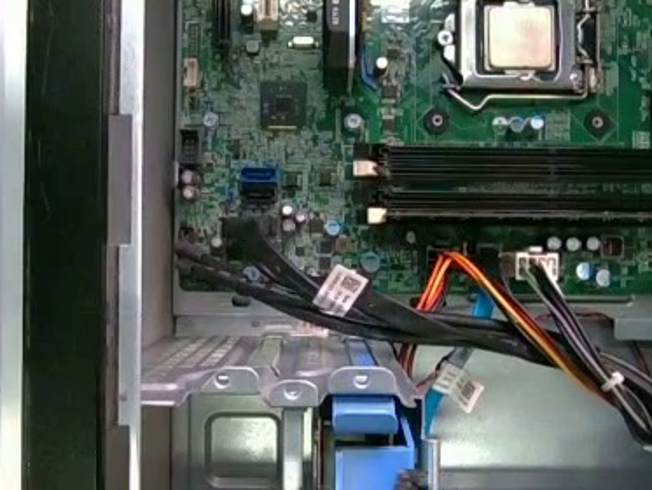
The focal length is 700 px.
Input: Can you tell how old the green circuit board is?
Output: No, I can't tell the board's age from this photo.
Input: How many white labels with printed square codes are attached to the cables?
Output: Two labels.
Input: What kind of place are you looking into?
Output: I'm looking into an open desktop computer case with its insides exposed.
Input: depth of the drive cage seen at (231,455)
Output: 0.333 metres
